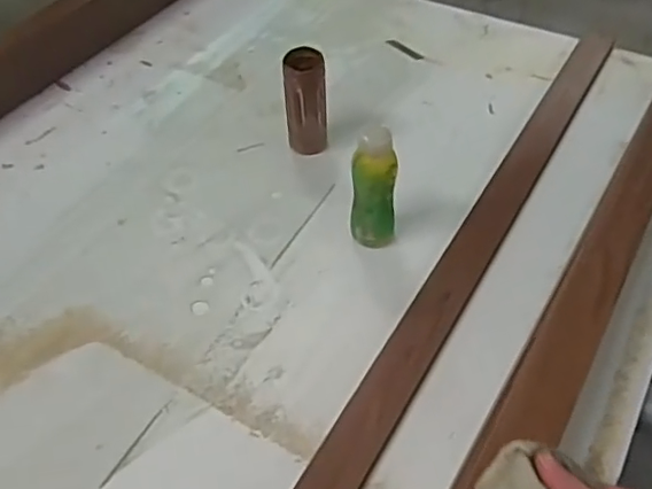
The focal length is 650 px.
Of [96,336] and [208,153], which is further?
[208,153]

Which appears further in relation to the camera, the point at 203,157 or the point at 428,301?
the point at 203,157

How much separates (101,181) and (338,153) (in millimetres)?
368

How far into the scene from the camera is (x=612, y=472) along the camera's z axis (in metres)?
0.659

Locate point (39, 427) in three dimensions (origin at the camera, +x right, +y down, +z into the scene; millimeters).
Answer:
(-320, 204, 725)

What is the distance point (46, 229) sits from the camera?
926mm

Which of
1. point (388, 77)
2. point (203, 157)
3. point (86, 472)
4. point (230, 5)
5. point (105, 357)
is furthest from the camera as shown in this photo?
point (230, 5)

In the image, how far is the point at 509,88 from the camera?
1.128 metres

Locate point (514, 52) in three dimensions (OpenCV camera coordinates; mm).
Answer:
(350, -356, 1201)

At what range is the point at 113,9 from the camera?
125.0 cm

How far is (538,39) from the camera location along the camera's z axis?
1.224m

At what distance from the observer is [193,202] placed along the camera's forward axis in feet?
3.172

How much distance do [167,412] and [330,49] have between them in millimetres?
788

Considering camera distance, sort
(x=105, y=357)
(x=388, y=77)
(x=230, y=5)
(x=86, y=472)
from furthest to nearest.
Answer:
(x=230, y=5) → (x=388, y=77) → (x=105, y=357) → (x=86, y=472)

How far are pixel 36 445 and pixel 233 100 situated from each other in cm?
65.0

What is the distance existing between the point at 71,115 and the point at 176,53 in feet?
0.844

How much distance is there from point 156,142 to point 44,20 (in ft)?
1.035

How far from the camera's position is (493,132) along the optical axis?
1059 millimetres

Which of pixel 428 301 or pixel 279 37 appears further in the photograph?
pixel 279 37

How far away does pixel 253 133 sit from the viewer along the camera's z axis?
41.83 inches

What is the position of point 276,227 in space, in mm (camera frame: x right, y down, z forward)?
(-70, -23, 916)

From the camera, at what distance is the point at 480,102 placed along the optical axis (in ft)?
3.653

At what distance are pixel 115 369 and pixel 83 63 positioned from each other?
70.2 cm
